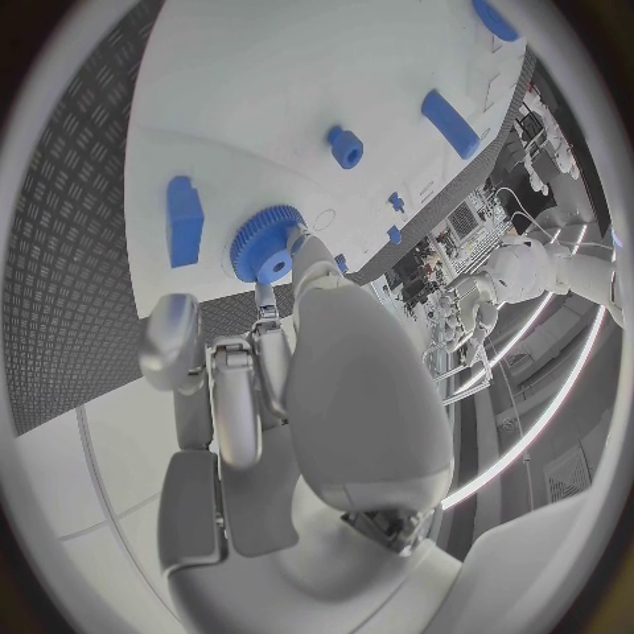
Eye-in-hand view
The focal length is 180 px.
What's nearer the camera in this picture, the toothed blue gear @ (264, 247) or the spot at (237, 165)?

the spot at (237, 165)

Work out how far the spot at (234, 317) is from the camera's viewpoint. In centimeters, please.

21.5 cm

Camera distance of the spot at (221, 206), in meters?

0.083 m

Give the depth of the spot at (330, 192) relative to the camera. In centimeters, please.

12.6 cm

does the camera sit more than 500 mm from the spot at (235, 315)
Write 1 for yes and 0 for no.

0

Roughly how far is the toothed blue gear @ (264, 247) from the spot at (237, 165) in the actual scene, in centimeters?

5.1 cm

